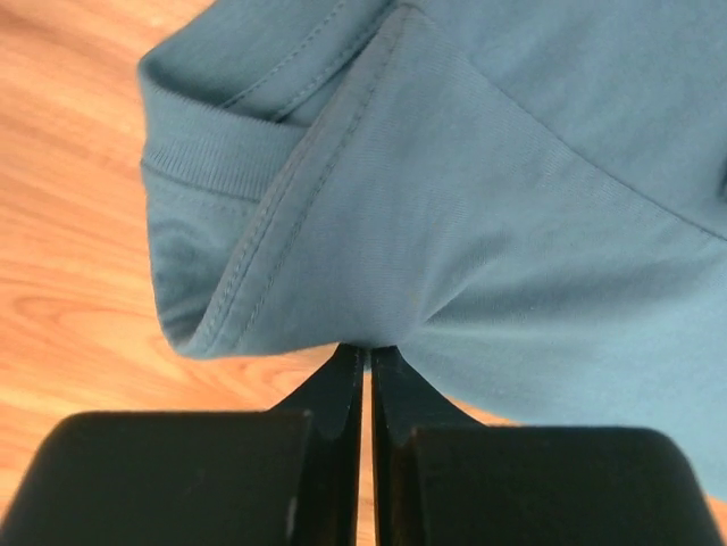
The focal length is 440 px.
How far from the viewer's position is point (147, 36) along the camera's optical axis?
10.5 cm

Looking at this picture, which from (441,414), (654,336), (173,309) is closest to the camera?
(441,414)

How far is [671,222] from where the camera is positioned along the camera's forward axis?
140 mm

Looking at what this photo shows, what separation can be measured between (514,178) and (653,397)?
0.402 ft

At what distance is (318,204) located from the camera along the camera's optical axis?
0.397 feet

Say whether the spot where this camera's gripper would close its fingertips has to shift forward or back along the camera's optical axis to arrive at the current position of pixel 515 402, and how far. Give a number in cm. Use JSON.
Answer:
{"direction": "forward", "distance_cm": 3.3}

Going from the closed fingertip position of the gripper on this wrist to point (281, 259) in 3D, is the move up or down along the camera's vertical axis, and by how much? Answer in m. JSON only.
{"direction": "up", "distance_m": 0.025}

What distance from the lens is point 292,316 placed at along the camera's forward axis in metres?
0.135

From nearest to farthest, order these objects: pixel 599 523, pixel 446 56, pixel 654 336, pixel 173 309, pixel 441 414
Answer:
pixel 599 523
pixel 441 414
pixel 446 56
pixel 173 309
pixel 654 336

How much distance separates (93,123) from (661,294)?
0.603ft

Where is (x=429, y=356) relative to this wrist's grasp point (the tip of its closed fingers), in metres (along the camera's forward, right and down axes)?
(0.014, 0.023, 0.009)

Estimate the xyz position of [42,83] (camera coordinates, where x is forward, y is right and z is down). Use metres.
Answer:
(0.109, -0.081, -0.048)

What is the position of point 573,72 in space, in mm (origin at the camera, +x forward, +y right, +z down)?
(116, 53, -54)

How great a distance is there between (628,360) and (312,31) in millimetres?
160

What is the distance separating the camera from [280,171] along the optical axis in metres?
0.118

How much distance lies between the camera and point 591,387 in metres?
0.179

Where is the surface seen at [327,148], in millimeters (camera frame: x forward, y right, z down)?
(115, -11, -33)

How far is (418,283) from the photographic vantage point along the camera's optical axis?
141mm

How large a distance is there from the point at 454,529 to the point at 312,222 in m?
0.102

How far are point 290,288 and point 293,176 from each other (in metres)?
0.033

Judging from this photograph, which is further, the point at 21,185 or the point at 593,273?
the point at 593,273

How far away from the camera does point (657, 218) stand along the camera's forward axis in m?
0.139

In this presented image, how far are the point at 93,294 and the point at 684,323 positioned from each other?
20.5cm

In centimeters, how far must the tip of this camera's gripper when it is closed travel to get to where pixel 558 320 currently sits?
6.8

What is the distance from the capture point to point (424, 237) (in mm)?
135

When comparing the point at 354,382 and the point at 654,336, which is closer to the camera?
the point at 354,382
